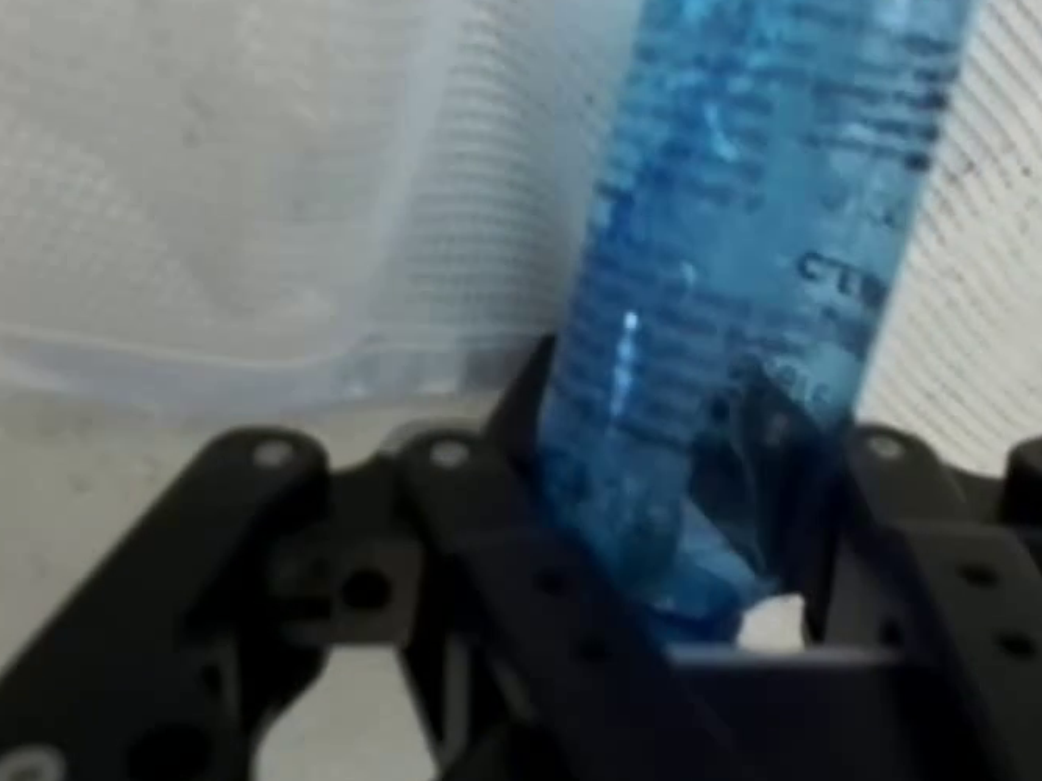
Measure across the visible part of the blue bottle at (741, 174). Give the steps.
Physical size ≈ 3.3 cm
Edge pixels: (609, 136), (910, 224)
Apparent size = √((910 − 609)² + (224 − 136)²) = 314 px
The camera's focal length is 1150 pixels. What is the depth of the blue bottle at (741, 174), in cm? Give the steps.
Depth = focal length × physical size ÷ apparent size = 1150 × 3.3 ÷ 314 = 12.1 cm
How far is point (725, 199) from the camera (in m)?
0.118
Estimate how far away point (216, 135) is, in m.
0.140
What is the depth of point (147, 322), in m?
0.153
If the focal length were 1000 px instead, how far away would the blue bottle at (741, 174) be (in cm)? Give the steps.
Depth = focal length × physical size ÷ apparent size = 1000 × 3.3 ÷ 314 = 10.5 cm
